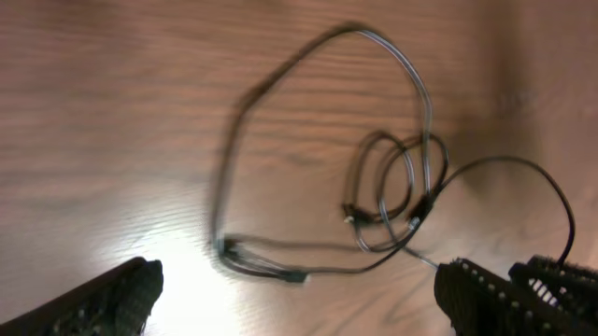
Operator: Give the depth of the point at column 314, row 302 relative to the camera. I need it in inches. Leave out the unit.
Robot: 12.3
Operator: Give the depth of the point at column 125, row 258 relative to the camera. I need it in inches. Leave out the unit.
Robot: 8.3
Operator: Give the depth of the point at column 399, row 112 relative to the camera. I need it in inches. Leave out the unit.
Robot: 12.1
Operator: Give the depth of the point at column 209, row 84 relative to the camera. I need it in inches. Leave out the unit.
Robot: 8.3
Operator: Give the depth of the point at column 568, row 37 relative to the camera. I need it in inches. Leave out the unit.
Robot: 17.4
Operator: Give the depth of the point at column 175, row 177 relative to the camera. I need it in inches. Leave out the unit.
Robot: 8.4
